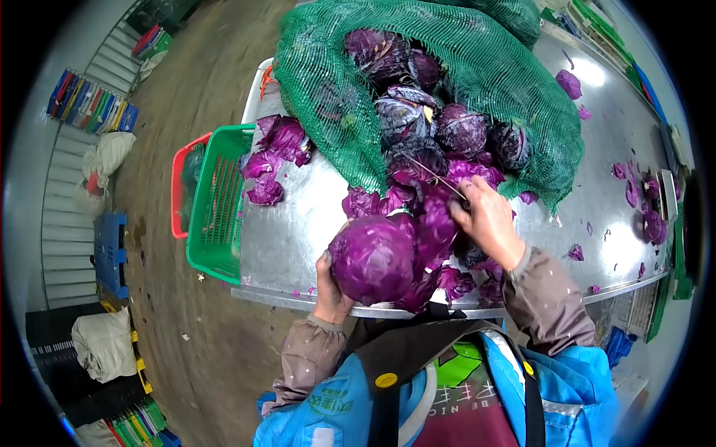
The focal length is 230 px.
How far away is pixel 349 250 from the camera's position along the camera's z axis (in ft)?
0.90

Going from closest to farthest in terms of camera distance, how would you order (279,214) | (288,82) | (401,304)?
(288,82) < (401,304) < (279,214)

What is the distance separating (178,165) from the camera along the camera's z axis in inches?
43.15

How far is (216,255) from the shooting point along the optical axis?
90.4 cm

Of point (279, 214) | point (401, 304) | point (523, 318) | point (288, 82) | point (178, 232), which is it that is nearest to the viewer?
point (523, 318)

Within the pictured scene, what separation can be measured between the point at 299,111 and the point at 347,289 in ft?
0.98

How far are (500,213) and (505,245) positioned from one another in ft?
0.14

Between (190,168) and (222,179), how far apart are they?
0.43 metres

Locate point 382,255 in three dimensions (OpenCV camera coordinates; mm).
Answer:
(35, 31, 255)

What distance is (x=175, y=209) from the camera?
1.14 meters

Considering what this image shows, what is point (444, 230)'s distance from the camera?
1.055 ft

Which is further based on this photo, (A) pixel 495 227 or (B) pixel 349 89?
(B) pixel 349 89

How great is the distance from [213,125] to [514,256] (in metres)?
1.91

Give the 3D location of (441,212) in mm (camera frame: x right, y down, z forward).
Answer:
(137, -25, 327)

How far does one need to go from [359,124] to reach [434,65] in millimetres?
215

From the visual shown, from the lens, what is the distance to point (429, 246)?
350 millimetres

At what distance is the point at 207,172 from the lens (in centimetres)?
79.9

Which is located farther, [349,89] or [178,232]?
[178,232]

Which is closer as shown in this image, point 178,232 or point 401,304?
point 401,304

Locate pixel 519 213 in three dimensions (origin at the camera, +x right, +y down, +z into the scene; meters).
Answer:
(0.380, -0.034, 0.412)

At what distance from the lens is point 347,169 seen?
1.399ft

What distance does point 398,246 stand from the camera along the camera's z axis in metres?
0.27

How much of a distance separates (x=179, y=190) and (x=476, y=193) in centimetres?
152.5
